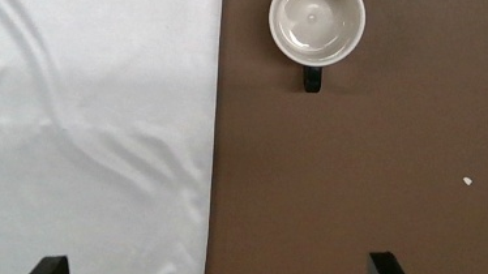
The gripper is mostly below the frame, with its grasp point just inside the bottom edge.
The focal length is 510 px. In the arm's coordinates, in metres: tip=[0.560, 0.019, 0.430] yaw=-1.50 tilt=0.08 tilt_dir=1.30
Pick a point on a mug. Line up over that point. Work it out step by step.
Mug: pixel (317, 17)
Going straight down, the gripper lands at: (268, 96)
Offset right in the image ≈ 0.056 m
Offset up in the image ≈ 0.089 m
Image right, in the arm's axes = (cos(yaw), sin(yaw)) = (cos(-1.50), sin(-1.50)) = (0.071, -0.997)
Image up, in the arm's axes = (-sin(yaw), cos(yaw)) = (0.997, 0.071)
Move = offset right × image right + offset up × image up = 0.056 × (0.071, -0.997) + 0.089 × (0.997, 0.071) = (0.093, -0.050) m
Target = tip + move = (0.560, 0.019) + (0.093, -0.050) = (0.653, -0.031) m
Distance to move = √(0.093² + (-0.050)²) = 0.106 m
Already lined up (within 0.02 m)? 0.106 ≥ 0.02, so no
